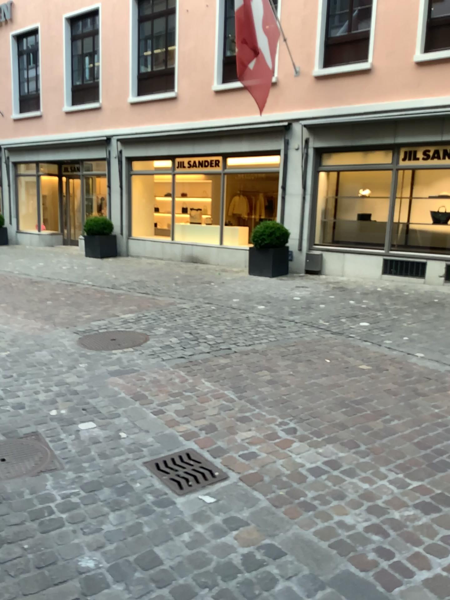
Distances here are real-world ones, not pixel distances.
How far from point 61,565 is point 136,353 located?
9.33 ft

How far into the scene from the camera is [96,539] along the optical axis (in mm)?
2023

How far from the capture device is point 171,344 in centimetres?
499

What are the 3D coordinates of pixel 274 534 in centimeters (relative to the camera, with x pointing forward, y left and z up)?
(208, -21, -101)

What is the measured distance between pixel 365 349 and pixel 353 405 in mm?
1525

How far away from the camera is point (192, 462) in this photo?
2689 mm

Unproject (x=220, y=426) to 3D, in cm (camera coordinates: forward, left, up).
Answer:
(314, 2, -84)

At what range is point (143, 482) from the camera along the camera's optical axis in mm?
2465

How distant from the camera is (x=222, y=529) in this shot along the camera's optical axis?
82.8 inches

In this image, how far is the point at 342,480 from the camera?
8.20ft

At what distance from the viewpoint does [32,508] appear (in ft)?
7.27

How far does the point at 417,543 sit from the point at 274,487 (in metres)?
0.68

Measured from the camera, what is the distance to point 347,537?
2.06 m

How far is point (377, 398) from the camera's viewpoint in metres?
3.60

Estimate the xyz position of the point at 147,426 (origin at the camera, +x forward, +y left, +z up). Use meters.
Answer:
(3.13, 0.48, -0.84)

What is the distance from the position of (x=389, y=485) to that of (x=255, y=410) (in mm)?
1125
